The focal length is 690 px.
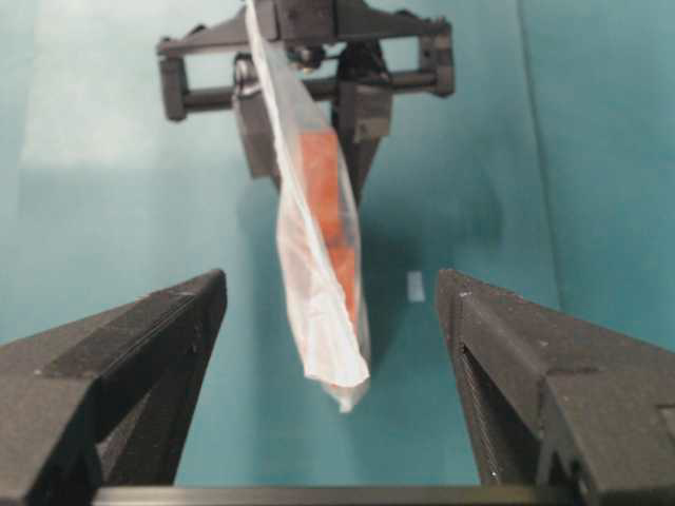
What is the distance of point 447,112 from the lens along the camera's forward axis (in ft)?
1.455

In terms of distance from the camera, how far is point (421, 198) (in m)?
0.426

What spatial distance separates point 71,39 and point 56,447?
443 mm

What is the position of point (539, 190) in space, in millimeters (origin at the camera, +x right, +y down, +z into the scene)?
(128, -46, 427)

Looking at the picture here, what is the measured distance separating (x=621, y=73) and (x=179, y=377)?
41.4 centimetres

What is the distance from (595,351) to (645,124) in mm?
394

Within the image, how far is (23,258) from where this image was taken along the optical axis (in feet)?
1.369

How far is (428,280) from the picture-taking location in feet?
1.347

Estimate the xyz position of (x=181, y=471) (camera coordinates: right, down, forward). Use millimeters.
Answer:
(-84, 116, 380)

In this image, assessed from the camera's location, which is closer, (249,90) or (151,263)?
(249,90)

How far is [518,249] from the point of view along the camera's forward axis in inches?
16.36

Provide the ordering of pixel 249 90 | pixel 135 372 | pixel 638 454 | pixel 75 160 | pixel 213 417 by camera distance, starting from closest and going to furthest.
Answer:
pixel 638 454 → pixel 135 372 → pixel 249 90 → pixel 213 417 → pixel 75 160

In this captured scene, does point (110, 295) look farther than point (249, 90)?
Yes

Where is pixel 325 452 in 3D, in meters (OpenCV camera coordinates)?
(-0.004, 0.106, 0.382)

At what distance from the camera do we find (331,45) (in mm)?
328

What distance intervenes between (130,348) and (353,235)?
208mm

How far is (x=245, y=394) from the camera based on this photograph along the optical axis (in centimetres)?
39.2

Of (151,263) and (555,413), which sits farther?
(151,263)

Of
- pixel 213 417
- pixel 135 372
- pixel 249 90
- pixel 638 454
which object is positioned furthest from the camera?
pixel 213 417

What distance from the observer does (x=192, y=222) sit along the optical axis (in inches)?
16.65

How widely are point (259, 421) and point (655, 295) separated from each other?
0.244 metres

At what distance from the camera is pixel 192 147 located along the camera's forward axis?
438 millimetres

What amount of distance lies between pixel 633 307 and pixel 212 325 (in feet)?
1.066
